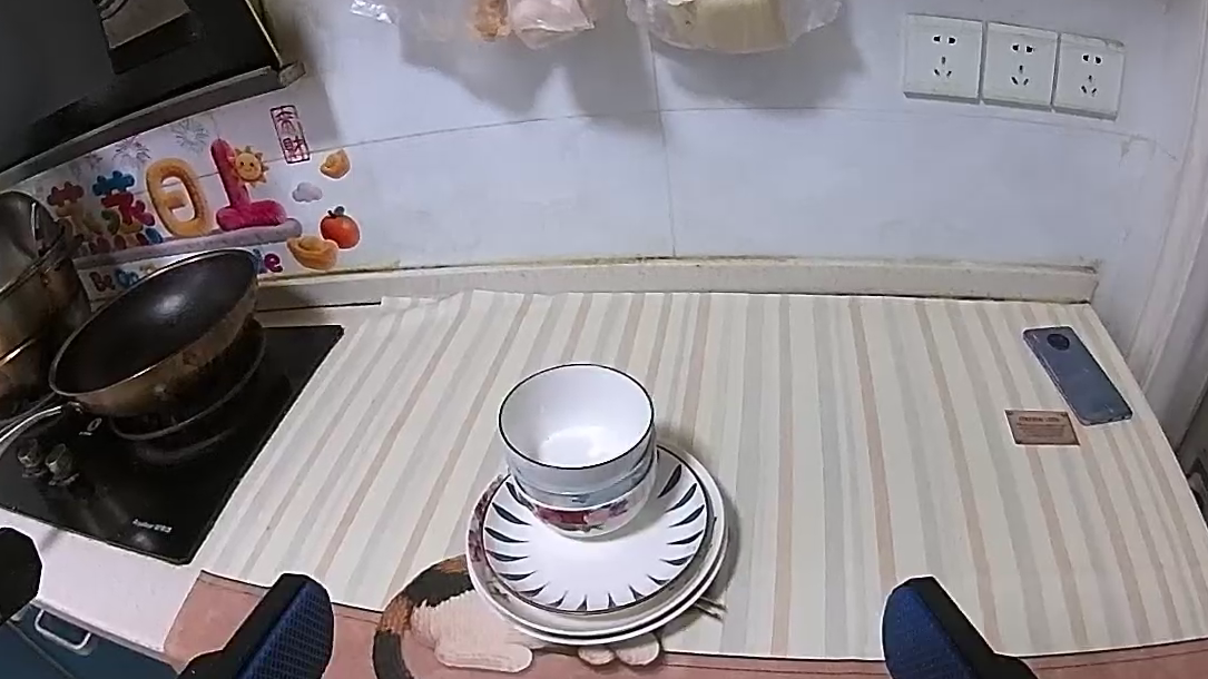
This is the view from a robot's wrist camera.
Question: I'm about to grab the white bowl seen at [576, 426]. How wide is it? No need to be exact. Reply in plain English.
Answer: Something like 115 mm.

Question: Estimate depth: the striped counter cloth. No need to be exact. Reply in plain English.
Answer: 627 mm.

